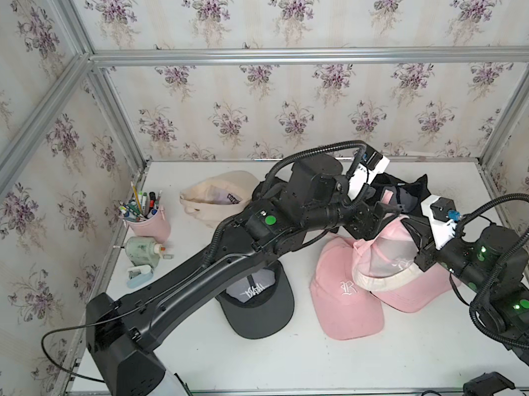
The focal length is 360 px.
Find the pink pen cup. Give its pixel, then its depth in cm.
(143, 213), 99.0 cm
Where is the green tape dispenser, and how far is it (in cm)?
(143, 251), 92.5 cm
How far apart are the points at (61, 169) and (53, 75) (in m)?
0.223
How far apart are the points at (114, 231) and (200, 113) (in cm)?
45.0
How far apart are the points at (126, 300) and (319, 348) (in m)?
0.542
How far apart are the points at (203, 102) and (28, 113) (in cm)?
45.7
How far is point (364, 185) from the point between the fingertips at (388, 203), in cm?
5.6
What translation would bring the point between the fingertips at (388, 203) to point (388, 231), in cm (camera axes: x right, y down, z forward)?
1.9, 5.8, 7.8
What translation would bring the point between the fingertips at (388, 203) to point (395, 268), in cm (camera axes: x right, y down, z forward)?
4.8, 14.6, 13.6
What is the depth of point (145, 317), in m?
0.419
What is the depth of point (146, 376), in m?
0.441
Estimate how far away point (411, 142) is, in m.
1.252
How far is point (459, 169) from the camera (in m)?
1.245
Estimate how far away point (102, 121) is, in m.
1.081
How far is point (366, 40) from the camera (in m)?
0.977
